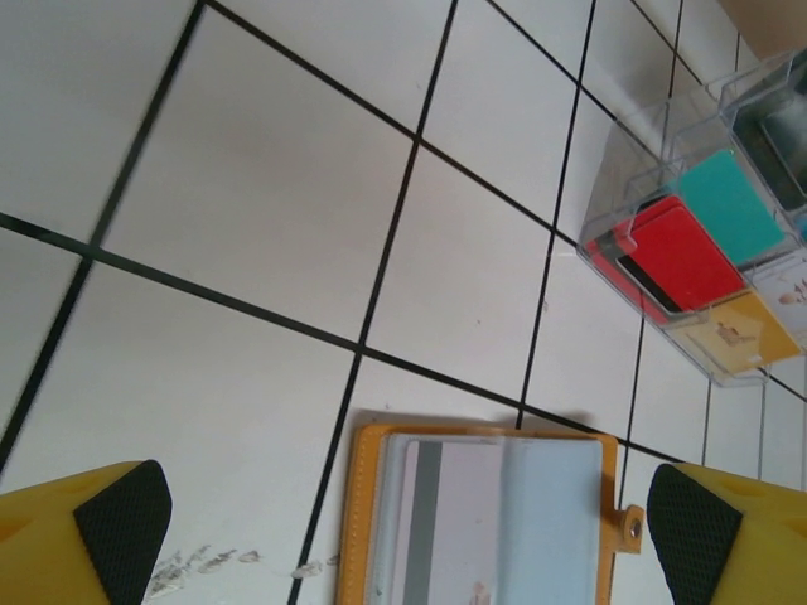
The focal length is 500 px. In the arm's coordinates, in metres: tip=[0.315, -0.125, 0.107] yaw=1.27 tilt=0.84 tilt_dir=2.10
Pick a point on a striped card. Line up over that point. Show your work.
Striped card: at (454, 512)
Where the gripper would land: (237, 432)
Error right in the picture ≈ 0.088 m
Error up in the picture ≈ -0.039 m
Picture right, in the arm's axes = (cos(yaw), sin(yaw)) = (cos(1.27), sin(1.27)) = (0.296, 0.955)
Picture up, in the arm's axes = (-sin(yaw), cos(yaw)) = (-0.955, 0.296)
Move = error right × picture right + error up × picture up = 0.088 × (0.296, 0.955) + (-0.039) × (-0.955, 0.296) = (0.063, 0.072) m
Goal = tip + move = (0.315, -0.125) + (0.063, 0.072) = (0.378, -0.053) m
Distance to move = √(0.063² + 0.072²) = 0.096 m
Lined up already (within 0.02 m)? 0.096 ≥ 0.02, so no
